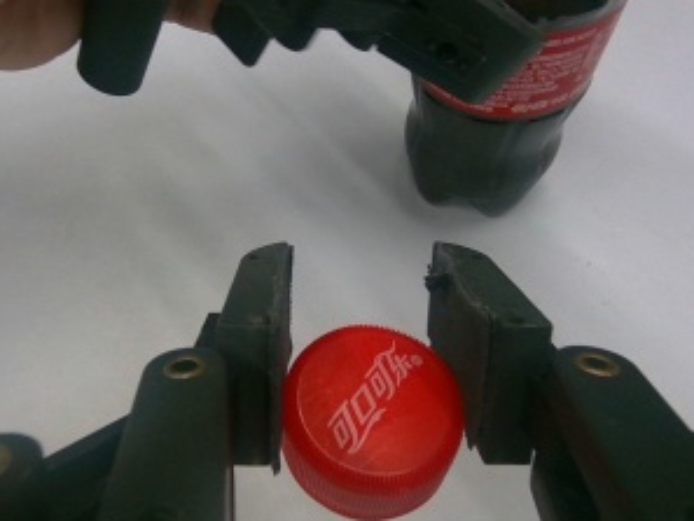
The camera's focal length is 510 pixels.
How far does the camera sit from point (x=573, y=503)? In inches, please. 2.6
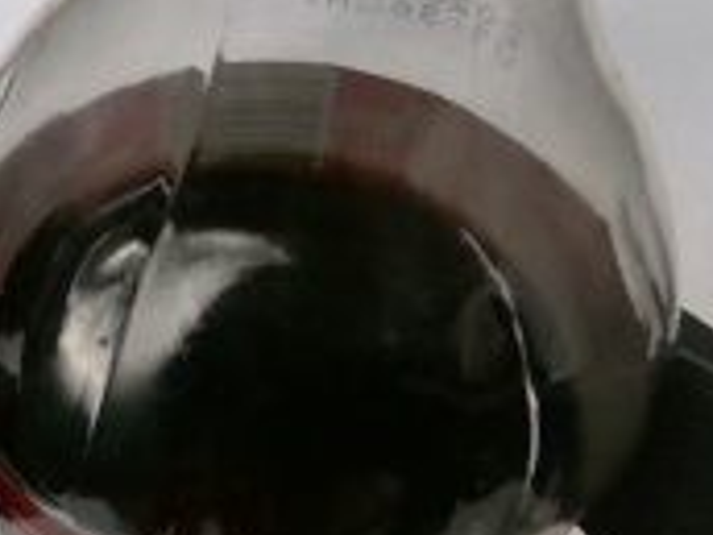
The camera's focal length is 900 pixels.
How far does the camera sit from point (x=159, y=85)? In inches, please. 2.6
